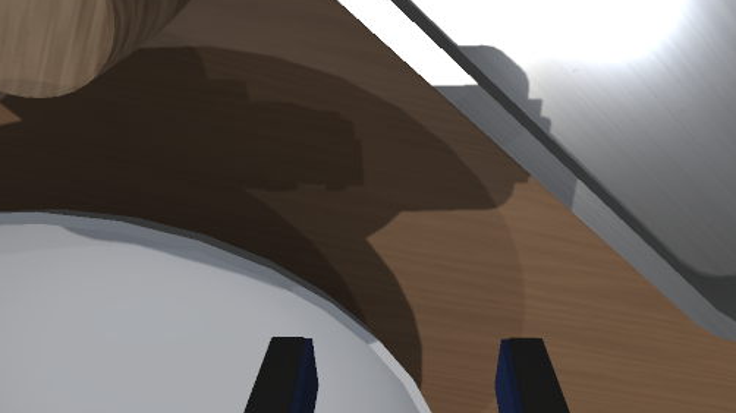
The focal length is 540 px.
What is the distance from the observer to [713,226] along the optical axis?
16.1 cm

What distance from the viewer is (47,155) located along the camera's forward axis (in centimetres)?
15.8

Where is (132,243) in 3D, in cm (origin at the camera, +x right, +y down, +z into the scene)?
(-6.6, 1.1, 15.5)

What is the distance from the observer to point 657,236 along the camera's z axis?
0.163 metres

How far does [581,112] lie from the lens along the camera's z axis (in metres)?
0.143

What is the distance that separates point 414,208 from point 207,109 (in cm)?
6.5

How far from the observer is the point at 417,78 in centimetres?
14.3

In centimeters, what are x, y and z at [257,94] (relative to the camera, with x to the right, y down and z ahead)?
(-2.9, -3.0, 14.7)

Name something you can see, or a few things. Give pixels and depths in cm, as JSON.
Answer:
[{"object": "cylinder", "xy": [46, 16], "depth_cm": 10.1}, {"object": "bowl", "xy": [141, 358], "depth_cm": 19.3}]

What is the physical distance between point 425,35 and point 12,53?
3.07 inches

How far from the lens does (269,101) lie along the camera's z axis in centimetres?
14.8

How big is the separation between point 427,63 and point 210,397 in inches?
5.97

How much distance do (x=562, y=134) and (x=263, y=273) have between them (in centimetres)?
8.8

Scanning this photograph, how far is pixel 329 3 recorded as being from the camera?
0.441ft

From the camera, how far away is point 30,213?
119mm
